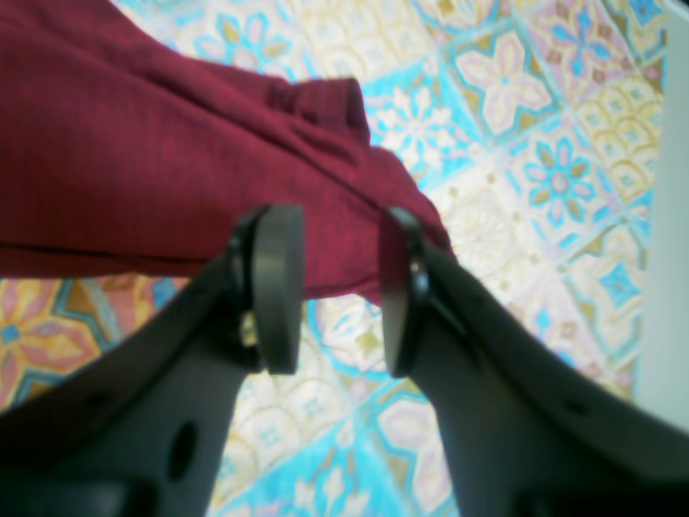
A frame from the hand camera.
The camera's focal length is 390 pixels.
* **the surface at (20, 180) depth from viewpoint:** 19 centimeters.
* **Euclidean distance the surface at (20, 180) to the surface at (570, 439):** 25 centimeters.
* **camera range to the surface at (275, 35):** 26 centimeters.
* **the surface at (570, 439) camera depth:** 5 centimeters.
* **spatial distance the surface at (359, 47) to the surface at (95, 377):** 28 centimeters.
